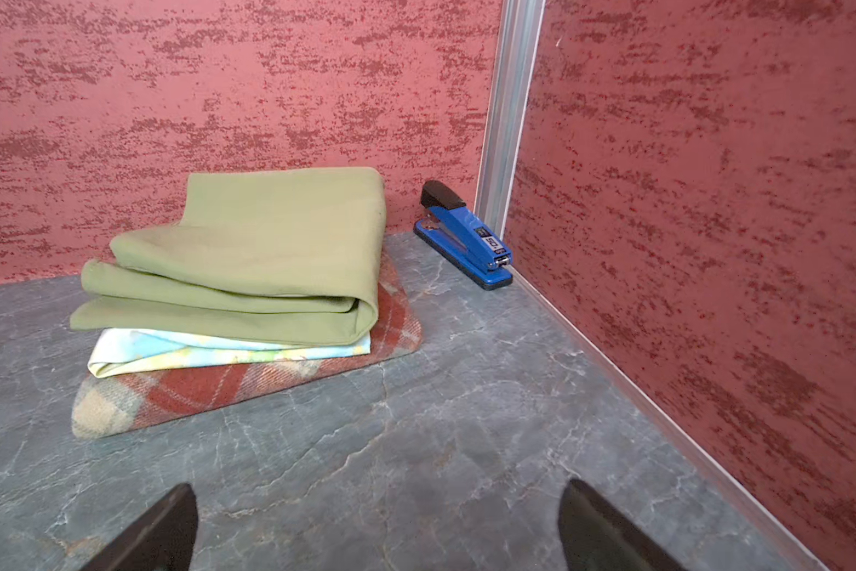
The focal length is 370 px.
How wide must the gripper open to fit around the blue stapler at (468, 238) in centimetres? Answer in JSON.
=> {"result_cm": 5.5}
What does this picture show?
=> It shows a grey veined surface with folded green, pastel and plaid cloths piled on the left and a blue stapler in the corner where two red walls meet, with dark gripper tips at the bottom edge.
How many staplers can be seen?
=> Just one
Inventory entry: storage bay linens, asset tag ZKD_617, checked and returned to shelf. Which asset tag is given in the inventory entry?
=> The asset tag given is ZKD_617.
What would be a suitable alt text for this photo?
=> A stack of folded fabrics and a blue stapler on a grey marbled surface beside red mottled walls.
